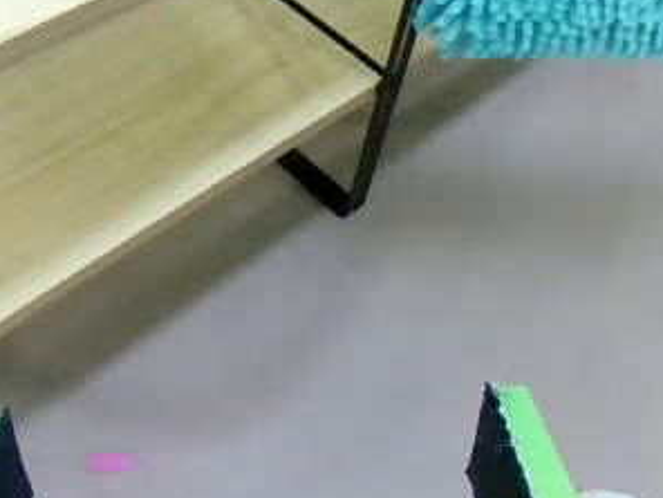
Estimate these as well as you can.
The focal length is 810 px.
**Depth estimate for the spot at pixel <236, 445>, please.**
It's roughly 22.3 inches from the lens.

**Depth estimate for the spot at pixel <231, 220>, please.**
It's roughly 26.5 inches from the lens.

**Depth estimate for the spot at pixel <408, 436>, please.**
It's roughly 23.4 inches from the lens.

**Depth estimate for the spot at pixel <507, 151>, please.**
It's roughly 30.5 inches from the lens.

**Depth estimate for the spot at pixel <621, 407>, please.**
It's roughly 25.1 inches from the lens.

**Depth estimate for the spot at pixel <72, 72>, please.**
It's roughly 20.6 inches from the lens.

